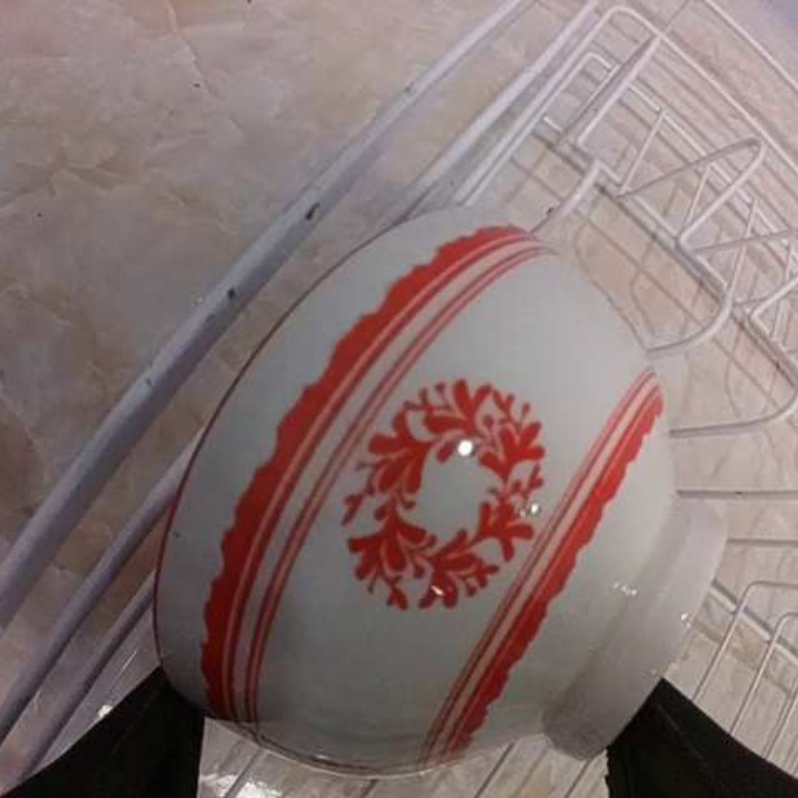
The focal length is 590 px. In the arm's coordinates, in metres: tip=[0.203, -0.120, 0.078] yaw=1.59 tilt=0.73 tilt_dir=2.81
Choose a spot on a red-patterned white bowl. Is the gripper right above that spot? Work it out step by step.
Red-patterned white bowl: pixel (434, 557)
Going straight down, the gripper lands at: (398, 690)
Offset right in the picture ≈ -0.007 m (as if seen from straight overhead; perspective puts the point's pixel right of the landing spot)
Offset up in the picture ≈ 0.025 m
Picture right, in the arm's axes = (cos(yaw), sin(yaw)) = (cos(1.59), sin(1.59)) = (-0.019, 1.000)
Picture up, in the arm's axes = (-sin(yaw), cos(yaw)) = (-1.000, -0.019)
Move = offset right × picture right + offset up × picture up = -0.007 × (-0.019, 1.000) + 0.025 × (-1.000, -0.019) = (-0.025, -0.007) m
Goal = tip + move = (0.203, -0.120) + (-0.025, -0.007) = (0.178, -0.127) m
Distance to move = √((-0.025)² + (-0.007)²) = 0.026 m
Lined up (within 0.02 m)? 0.026 ≥ 0.02, so no
